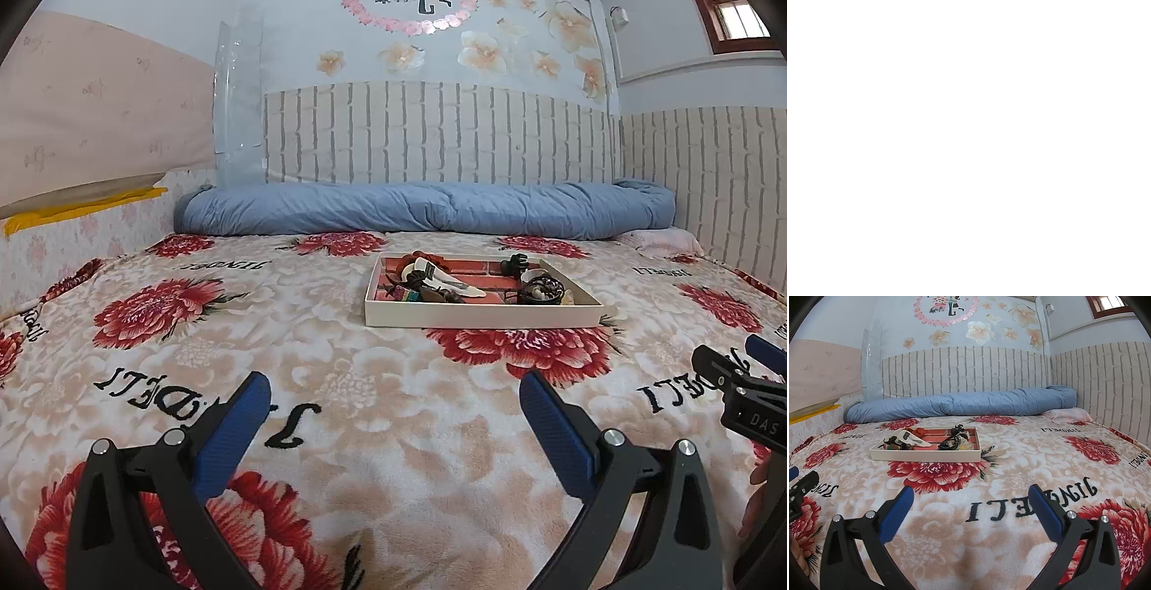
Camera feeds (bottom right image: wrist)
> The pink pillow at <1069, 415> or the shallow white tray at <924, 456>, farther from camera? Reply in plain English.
The more distant is the pink pillow.
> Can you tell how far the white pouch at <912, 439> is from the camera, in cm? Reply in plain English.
That's 45.1 centimeters.
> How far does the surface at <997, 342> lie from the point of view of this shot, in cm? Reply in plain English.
The depth is 109.5 centimeters.
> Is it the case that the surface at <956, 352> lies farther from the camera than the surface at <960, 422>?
yes
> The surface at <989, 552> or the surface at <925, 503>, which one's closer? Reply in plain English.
Going with the surface at <989, 552>.
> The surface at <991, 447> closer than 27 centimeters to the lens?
no
